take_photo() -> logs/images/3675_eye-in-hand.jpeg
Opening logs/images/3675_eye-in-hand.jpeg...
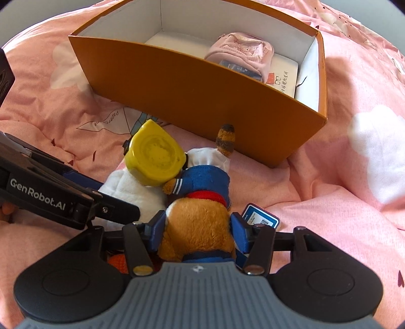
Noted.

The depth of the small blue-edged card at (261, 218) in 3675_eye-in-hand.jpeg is 0.168 metres.
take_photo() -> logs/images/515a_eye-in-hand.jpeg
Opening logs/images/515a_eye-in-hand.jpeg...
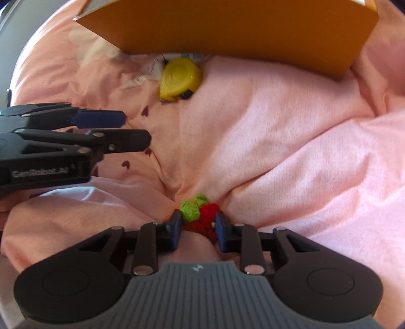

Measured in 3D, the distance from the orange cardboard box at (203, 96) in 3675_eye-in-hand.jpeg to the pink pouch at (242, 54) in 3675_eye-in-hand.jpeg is 0.117 metres.
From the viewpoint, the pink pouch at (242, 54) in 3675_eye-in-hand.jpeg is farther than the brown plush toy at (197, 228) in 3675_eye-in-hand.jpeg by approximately 0.102 metres.
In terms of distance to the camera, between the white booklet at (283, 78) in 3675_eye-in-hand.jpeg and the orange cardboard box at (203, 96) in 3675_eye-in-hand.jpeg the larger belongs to the white booklet.
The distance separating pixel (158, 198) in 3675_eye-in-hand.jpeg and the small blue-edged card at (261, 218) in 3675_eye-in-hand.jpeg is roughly 0.096 metres.
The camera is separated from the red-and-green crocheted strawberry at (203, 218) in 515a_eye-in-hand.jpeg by 0.142 metres.
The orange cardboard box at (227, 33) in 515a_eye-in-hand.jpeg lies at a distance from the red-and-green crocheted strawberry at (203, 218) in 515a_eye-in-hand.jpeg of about 0.168 metres.
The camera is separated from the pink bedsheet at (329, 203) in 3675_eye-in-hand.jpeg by 0.163 metres.
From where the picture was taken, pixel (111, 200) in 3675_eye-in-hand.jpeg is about 0.126 metres away.
